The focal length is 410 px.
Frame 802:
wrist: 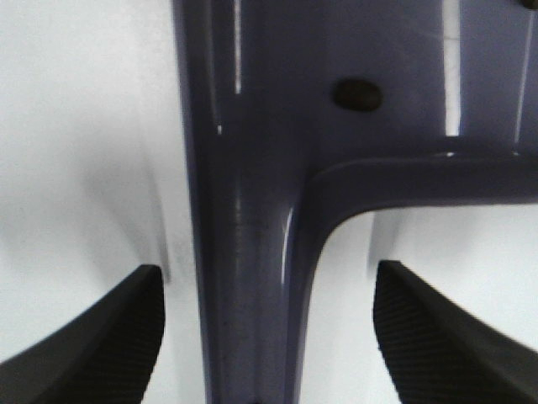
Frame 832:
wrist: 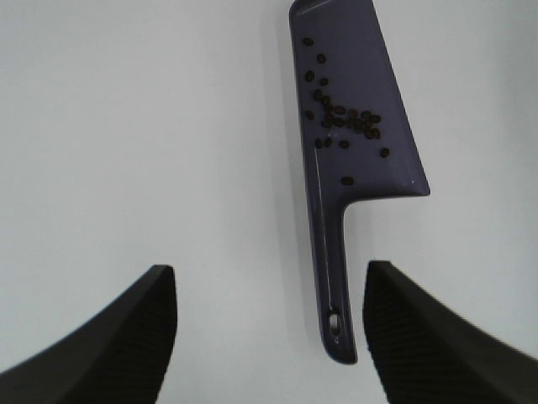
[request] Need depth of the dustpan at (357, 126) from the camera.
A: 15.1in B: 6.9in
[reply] A: 15.1in
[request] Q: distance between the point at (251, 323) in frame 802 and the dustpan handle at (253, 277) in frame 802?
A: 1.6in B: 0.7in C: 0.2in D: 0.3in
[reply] B: 0.7in
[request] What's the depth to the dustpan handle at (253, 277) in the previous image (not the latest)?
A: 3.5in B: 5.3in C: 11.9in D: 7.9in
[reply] B: 5.3in
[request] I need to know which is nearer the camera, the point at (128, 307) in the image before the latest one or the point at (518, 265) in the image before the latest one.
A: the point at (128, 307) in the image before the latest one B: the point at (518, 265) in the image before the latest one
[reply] A: the point at (128, 307) in the image before the latest one
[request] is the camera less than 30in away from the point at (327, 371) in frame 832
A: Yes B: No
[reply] A: Yes
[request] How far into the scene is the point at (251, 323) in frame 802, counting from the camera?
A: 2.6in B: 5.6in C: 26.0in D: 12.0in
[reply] B: 5.6in
